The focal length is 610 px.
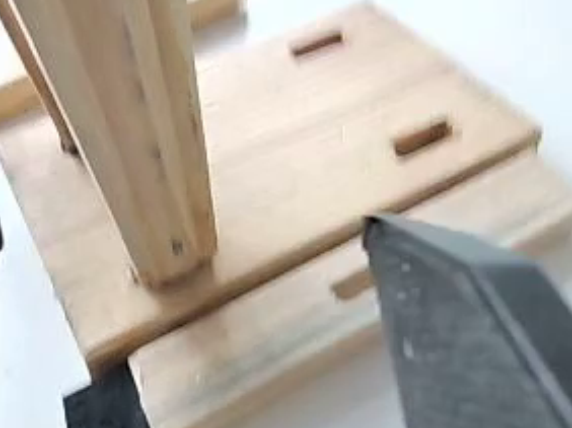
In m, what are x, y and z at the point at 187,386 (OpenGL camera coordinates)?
(-0.034, -0.058, -0.207)

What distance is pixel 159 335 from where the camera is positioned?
0.722ft

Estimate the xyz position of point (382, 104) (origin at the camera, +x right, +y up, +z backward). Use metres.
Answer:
(0.044, 0.051, -0.290)

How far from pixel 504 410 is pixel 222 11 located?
339 millimetres

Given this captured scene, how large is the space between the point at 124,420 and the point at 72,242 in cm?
7.7

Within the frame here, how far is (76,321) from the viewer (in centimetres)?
21.7

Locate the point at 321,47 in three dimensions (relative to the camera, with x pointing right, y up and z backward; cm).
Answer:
(1.7, 8.5, -31.6)

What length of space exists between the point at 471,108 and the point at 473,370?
0.769ft

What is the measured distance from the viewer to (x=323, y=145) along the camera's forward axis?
0.274 metres

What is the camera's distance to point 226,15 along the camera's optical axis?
1.214 ft

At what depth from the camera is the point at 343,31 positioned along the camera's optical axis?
1.057 feet

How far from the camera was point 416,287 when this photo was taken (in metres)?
0.086

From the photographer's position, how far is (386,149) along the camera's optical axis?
0.274 meters

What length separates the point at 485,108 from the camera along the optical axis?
0.944 feet

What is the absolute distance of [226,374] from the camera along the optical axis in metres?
0.211

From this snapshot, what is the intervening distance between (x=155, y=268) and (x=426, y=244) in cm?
15.0
